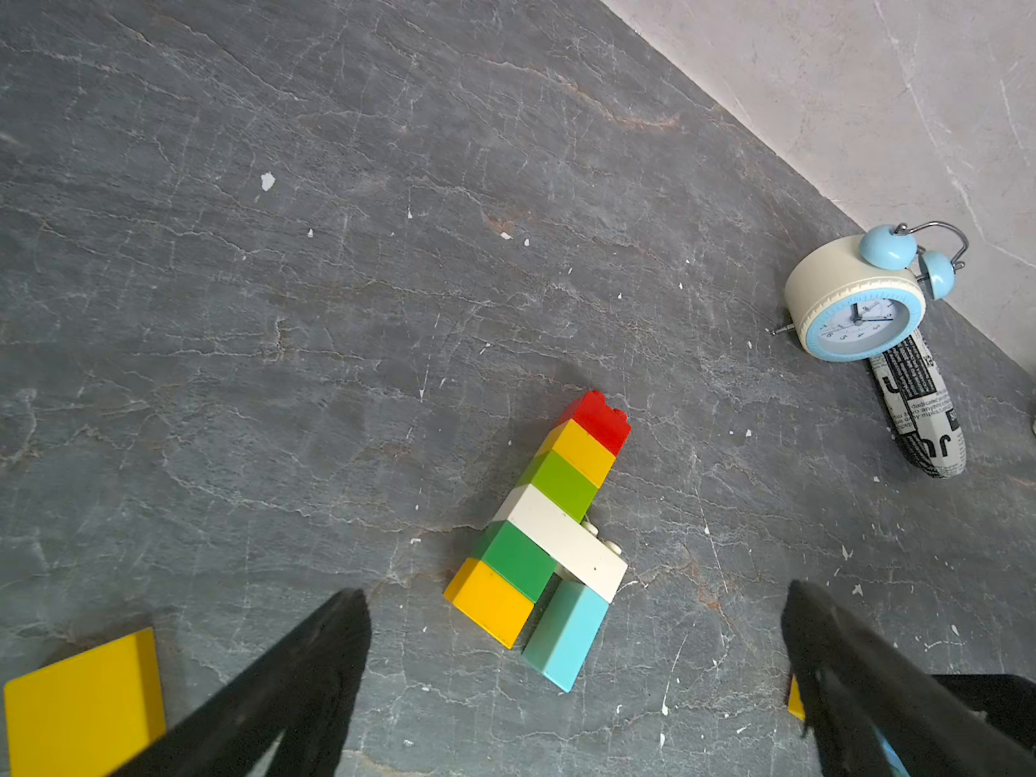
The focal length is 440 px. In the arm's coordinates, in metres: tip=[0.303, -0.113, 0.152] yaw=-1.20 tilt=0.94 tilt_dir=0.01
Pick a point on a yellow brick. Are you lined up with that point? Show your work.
Yellow brick: at (482, 594)
Spot straight below the gripper: (467, 590)
Error right in the image: about 0.006 m
Error up in the image: about -0.001 m
Image right, in the arm's axes = (cos(yaw), sin(yaw)) = (cos(-1.20), sin(-1.20)) = (0.362, -0.932)
Image up, in the arm's axes = (-sin(yaw), cos(yaw)) = (0.932, 0.362)
Move = error right * image right + error up * image up = 0.006 * (0.362, -0.932) + (-0.001) * (0.932, 0.362) = (0.001, -0.006) m
Target = tip + move = (0.303, -0.113) + (0.001, -0.006) = (0.304, -0.119) m
Distance to move = sqrt(0.001^2 + (-0.006)^2) = 0.006 m
Lined up (within 0.02 m)? 0.006 < 0.02, so yes
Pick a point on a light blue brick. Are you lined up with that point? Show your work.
Light blue brick: at (568, 627)
Spot straight below the gripper: (467, 590)
Error right in the image: about 0.046 m
Error up in the image: about -0.015 m
Image right, in the arm's axes = (cos(yaw), sin(yaw)) = (cos(-1.20), sin(-1.20)) = (0.362, -0.932)
Image up, in the arm's axes = (-sin(yaw), cos(yaw)) = (0.932, 0.362)
Move = error right * image right + error up * image up = 0.046 * (0.362, -0.932) + (-0.015) * (0.932, 0.362) = (0.003, -0.048) m
Target = tip + move = (0.303, -0.113) + (0.003, -0.048) = (0.306, -0.161) m
Distance to move = sqrt(0.003^2 + (-0.048)^2) = 0.048 m
Lined up (within 0.02 m)? 0.048 >= 0.02, so no
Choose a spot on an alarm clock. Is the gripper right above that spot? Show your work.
Alarm clock: at (853, 292)
Spot straight below the gripper: (467, 590)
Error right in the image: about 0.239 m
Error up in the image: about 0.171 m
Image right, in the arm's axes = (cos(yaw), sin(yaw)) = (cos(-1.20), sin(-1.20)) = (0.362, -0.932)
Image up, in the arm's axes = (-sin(yaw), cos(yaw)) = (0.932, 0.362)
Move = error right * image right + error up * image up = 0.239 * (0.362, -0.932) + 0.171 * (0.932, 0.362) = (0.246, -0.161) m
Target = tip + move = (0.303, -0.113) + (0.246, -0.161) = (0.549, -0.274) m
Distance to move = sqrt(0.246^2 + (-0.161)^2) = 0.294 m
Lined up (within 0.02 m)? 0.294 >= 0.02, so no
